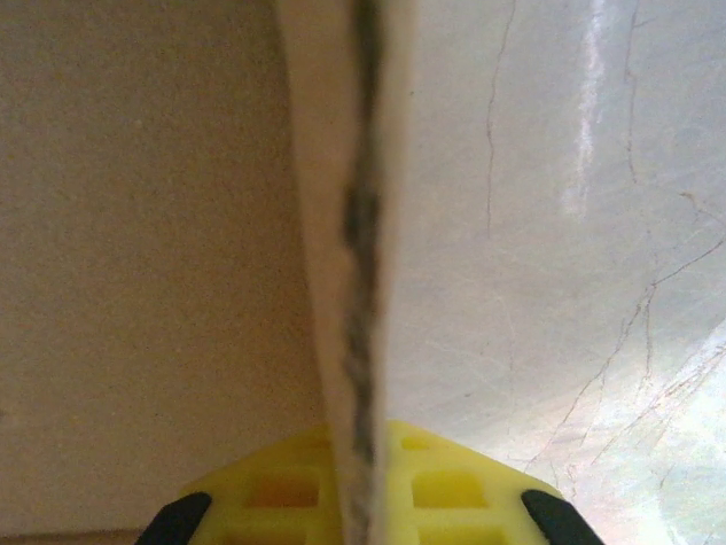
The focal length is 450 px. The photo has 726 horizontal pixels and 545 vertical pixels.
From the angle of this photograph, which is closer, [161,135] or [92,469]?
[161,135]

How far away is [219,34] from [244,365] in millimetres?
73

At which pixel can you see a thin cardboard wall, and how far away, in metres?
(357,227), 0.093 metres

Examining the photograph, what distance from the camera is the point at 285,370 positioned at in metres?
0.11

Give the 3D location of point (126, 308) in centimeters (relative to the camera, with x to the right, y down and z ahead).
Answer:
(-5.0, 0.8, 9.5)

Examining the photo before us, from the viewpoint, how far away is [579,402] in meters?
0.13

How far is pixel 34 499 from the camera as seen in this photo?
133mm

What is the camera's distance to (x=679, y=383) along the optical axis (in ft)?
0.43

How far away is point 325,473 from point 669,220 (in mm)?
85

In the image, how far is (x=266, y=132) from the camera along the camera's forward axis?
75 millimetres

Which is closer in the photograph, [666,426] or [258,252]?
[258,252]

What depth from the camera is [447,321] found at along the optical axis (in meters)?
0.11

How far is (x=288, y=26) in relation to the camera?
67 millimetres

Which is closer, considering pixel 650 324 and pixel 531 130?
pixel 531 130

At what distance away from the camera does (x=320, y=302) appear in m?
0.10

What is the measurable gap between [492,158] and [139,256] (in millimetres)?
69

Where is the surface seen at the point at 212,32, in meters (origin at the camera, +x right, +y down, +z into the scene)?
(-0.022, -0.035, 0.065)

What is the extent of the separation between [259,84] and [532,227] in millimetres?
59
